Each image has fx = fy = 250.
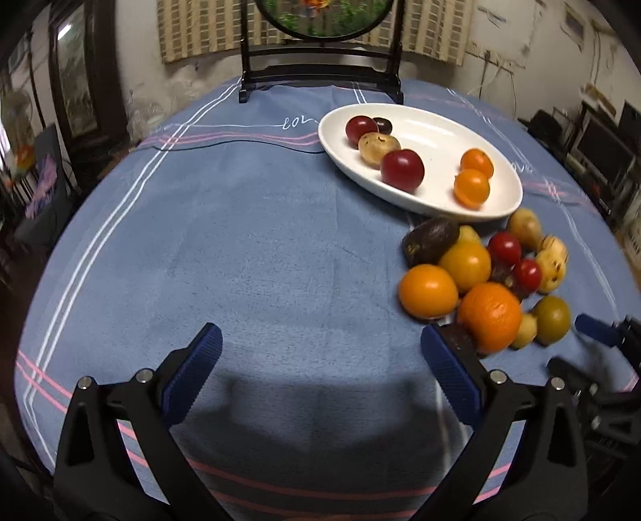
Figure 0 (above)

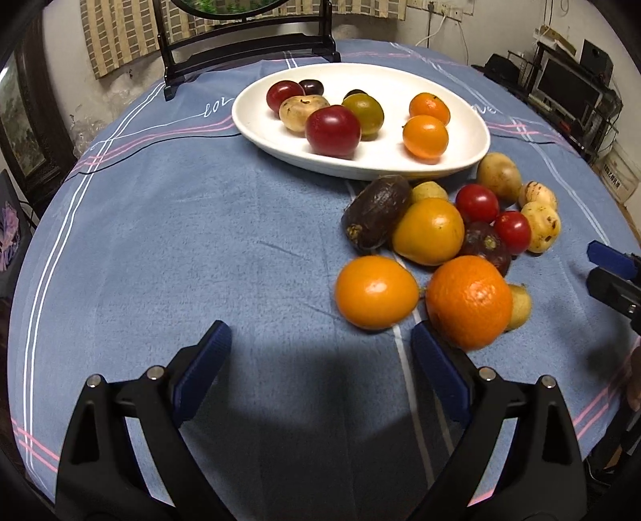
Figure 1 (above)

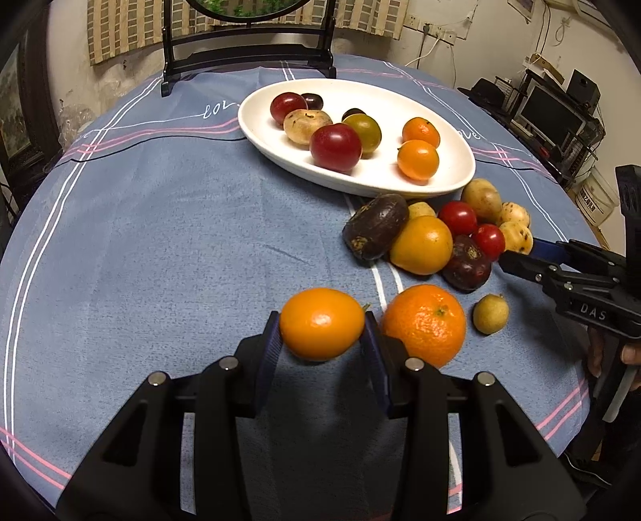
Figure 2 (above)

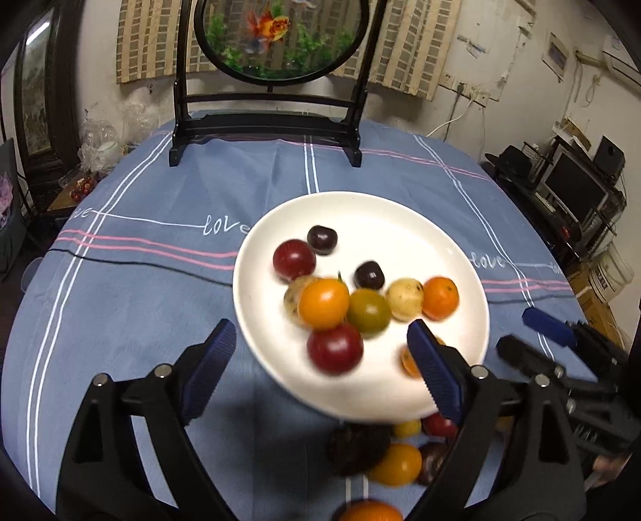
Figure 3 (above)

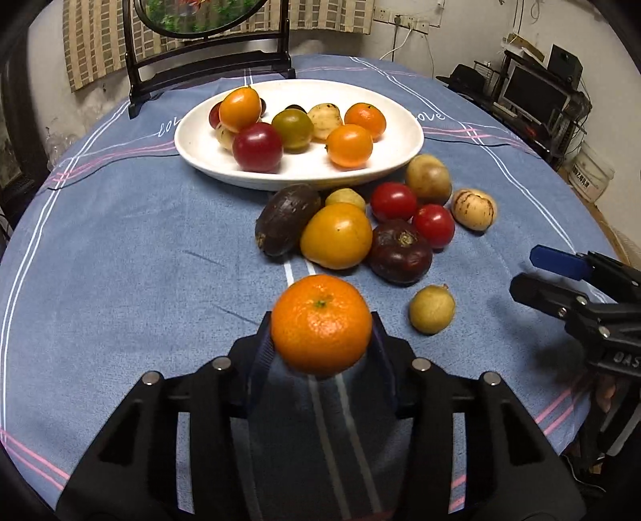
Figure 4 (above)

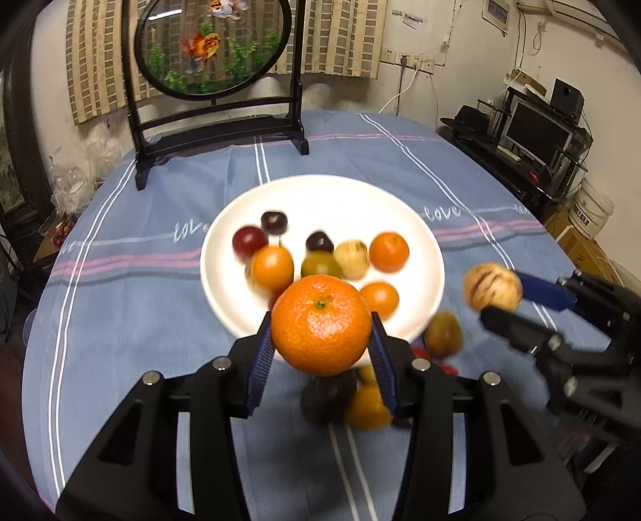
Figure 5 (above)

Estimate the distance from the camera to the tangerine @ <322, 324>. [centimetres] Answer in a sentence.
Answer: The tangerine @ <322, 324> sits about 9.2 centimetres away.
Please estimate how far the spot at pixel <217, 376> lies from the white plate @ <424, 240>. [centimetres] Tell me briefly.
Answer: Approximately 26.2 centimetres.
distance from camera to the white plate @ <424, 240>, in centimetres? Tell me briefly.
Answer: Maybe 27.1 centimetres.
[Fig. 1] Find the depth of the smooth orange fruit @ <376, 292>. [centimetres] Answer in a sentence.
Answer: I'd say 10.0 centimetres.
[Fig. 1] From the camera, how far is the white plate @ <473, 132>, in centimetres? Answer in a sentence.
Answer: The camera is 18.9 centimetres from the white plate @ <473, 132>.
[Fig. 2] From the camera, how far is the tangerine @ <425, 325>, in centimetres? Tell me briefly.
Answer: Depth: 10.0 centimetres.
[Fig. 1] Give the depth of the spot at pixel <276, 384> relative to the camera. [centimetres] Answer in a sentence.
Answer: It's 10.3 centimetres away.
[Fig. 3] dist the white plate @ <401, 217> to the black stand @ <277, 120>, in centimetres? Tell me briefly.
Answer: About 30.2 centimetres.
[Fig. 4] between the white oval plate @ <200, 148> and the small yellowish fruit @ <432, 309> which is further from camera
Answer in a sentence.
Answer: I'd go with the white oval plate.
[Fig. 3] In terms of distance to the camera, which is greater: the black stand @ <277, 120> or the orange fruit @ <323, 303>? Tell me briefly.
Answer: The black stand, by depth.
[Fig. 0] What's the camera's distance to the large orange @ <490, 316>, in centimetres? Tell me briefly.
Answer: About 11.2 centimetres from the camera.
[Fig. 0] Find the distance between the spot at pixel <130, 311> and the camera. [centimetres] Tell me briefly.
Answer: Close to 14.1 centimetres.
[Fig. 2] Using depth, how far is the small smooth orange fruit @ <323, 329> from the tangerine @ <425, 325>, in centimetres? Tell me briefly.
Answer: Best guess: 4.6 centimetres.
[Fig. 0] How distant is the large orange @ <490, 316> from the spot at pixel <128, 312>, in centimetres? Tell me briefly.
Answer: About 24.2 centimetres, straight-line.
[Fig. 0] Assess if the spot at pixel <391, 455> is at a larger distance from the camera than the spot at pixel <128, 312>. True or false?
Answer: false
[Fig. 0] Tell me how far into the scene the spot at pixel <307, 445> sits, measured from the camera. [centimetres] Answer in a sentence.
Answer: The depth is 10.0 centimetres.
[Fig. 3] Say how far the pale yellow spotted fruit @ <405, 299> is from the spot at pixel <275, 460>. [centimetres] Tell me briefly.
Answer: About 16.9 centimetres.
